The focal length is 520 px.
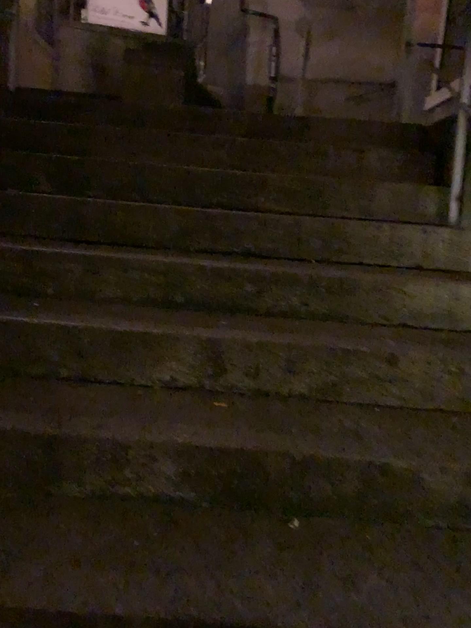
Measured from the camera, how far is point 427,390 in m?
1.47

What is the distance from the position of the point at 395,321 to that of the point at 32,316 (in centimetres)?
114

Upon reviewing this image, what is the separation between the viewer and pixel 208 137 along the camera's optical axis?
8.84 feet

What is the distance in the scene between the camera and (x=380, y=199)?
2340 mm

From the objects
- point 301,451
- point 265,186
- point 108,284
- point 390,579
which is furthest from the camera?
point 265,186

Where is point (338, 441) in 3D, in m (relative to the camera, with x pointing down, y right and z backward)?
(0.32, 0.25, -1.25)

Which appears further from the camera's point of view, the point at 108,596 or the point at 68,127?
the point at 68,127

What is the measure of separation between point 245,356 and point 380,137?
1.94m

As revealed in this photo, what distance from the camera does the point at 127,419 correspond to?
1.25 metres

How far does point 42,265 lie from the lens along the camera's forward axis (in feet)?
5.81

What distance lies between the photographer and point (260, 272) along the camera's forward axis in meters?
1.76

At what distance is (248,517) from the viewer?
1.18 meters

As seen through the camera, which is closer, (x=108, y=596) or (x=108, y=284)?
(x=108, y=596)

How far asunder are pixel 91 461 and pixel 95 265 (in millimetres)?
758

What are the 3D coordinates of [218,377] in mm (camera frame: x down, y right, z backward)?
(200, -46, -1474)

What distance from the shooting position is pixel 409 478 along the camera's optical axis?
119cm

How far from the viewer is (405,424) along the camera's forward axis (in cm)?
136

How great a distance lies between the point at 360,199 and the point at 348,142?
24.5 inches

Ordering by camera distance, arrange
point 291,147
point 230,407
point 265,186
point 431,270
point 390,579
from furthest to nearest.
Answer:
point 291,147, point 265,186, point 431,270, point 230,407, point 390,579

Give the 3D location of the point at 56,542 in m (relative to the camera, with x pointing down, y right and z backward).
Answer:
(0.47, -0.36, -1.05)

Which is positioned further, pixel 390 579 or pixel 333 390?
pixel 333 390

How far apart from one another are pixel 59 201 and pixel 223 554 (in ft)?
5.22

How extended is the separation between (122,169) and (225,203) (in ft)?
1.78
